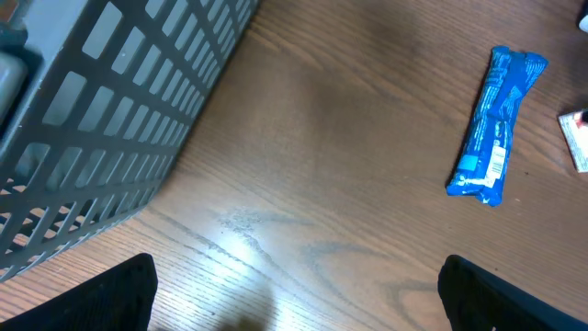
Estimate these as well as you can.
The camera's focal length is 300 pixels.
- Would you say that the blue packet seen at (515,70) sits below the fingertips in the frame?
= no
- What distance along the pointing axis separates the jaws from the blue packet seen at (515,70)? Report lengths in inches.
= 11.9
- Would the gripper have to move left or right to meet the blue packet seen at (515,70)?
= right
